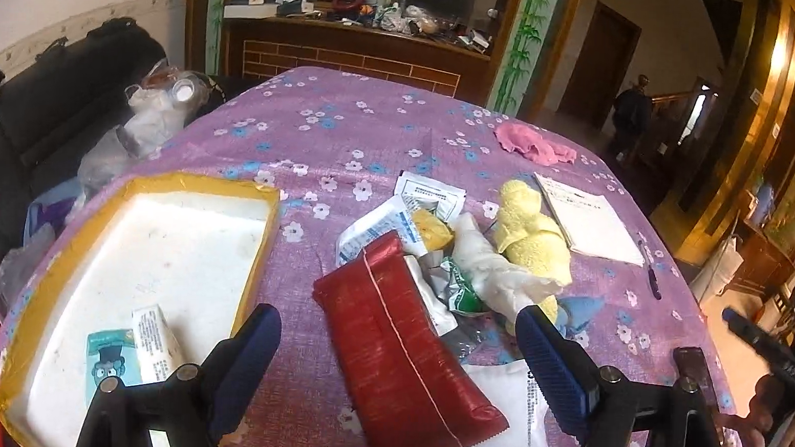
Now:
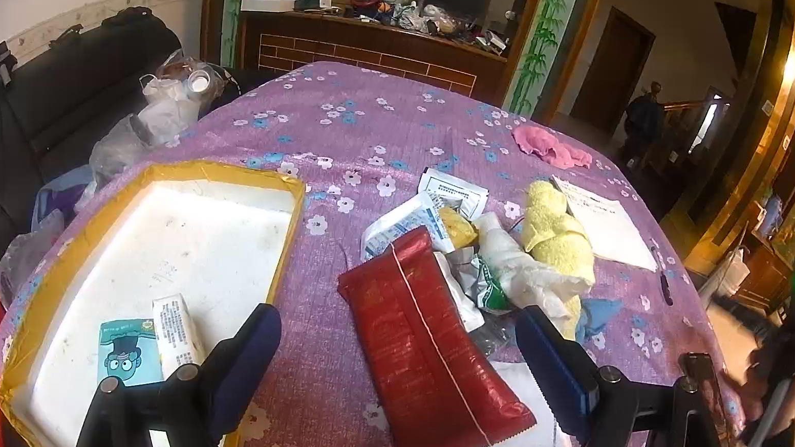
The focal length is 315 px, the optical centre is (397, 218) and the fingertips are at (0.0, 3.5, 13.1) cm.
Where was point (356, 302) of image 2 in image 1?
[329, 307]
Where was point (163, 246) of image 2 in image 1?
[146, 257]
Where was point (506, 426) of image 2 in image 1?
[478, 430]
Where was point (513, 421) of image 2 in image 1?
[485, 425]
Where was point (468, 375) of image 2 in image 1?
[438, 379]
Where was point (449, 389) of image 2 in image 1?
[420, 393]
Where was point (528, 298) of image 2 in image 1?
[500, 300]
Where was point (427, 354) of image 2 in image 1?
[397, 358]
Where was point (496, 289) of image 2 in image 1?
[468, 291]
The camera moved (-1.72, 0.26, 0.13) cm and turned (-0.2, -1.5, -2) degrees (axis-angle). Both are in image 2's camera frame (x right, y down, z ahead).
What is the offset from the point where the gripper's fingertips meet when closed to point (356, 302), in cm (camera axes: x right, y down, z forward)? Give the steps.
In image 1: (329, 307)
Lens distortion: too large to triangulate
Depth ≈ 23.0 cm
Right of the camera = (x − centre x) × depth ÷ focal length = (356 − 397) × 23.0 ÷ 315 = -3.0 cm
Down from the camera = (y − centre y) × depth ÷ focal length = (302 − 218) × 23.0 ÷ 315 = 6.1 cm
Offset = (right, down, depth) − fingertips = (-3.0, 6.1, 23.0) − (0.0, 3.5, 13.1) = (-3.0, 2.6, 9.9) cm
Is that point where the fingertips would close? no
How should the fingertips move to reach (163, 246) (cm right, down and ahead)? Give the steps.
In image 1: (146, 257)
Lens distortion: too large to triangulate
Depth ≈ 22.8 cm
Right of the camera ≈ -21.3 cm
Down from the camera ≈ 2.5 cm
Offset = (right, down, depth) − fingertips = (-21.3, 2.5, 22.8) − (0.0, 3.5, 13.1) = (-21.3, -1.0, 9.7) cm
Is that point where the fingertips would close? no
